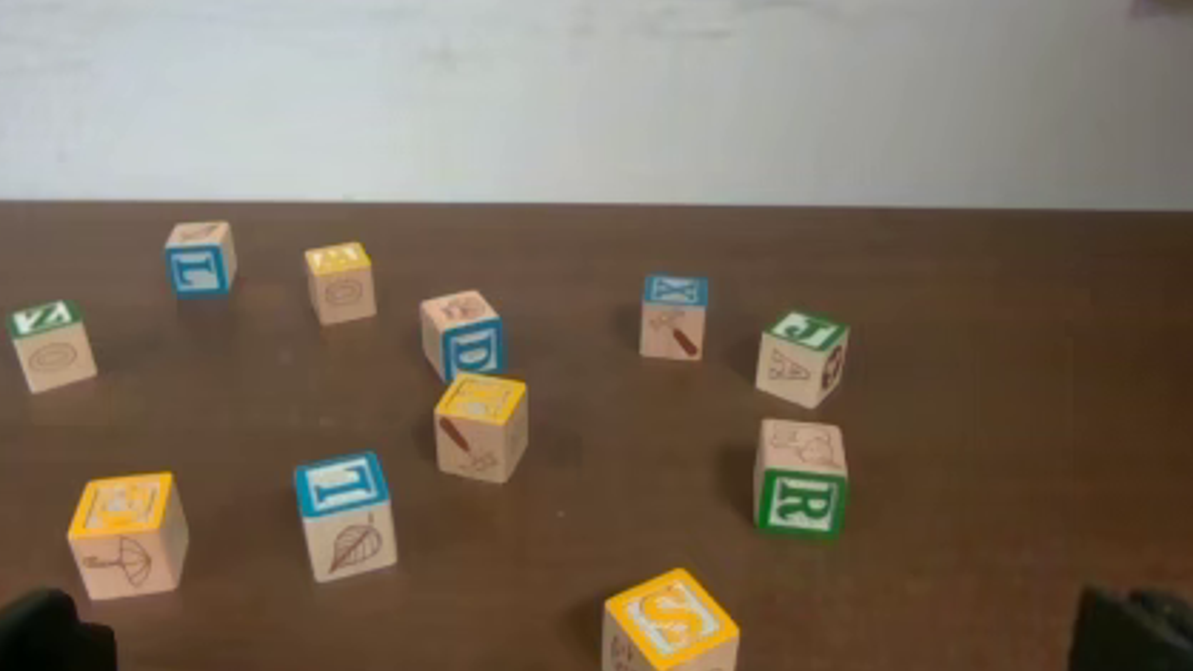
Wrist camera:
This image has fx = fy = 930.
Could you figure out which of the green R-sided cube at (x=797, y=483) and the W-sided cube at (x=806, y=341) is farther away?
The W-sided cube.
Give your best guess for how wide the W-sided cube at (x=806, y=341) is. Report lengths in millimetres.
37 millimetres.
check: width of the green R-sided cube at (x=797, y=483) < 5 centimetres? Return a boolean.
True
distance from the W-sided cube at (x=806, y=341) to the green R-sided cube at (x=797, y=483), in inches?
3.5 inches.
